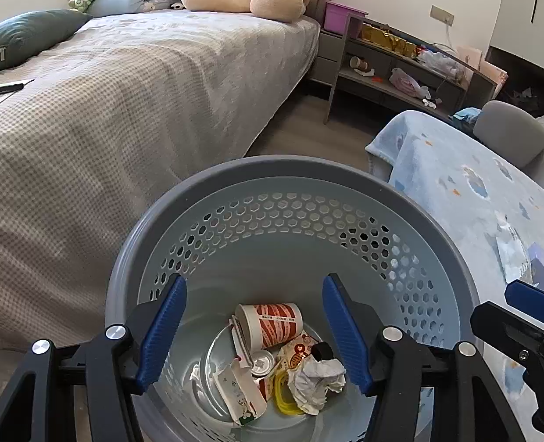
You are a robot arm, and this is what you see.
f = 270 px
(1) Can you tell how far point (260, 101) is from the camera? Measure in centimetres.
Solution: 79.0 centimetres
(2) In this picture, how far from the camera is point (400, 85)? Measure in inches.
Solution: 44.8 inches
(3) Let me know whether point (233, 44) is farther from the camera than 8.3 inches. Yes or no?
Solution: yes
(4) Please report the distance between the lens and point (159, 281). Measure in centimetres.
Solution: 18.8 centimetres
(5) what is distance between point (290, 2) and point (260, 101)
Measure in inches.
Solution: 18.7 inches
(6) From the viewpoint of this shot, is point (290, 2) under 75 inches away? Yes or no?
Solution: yes
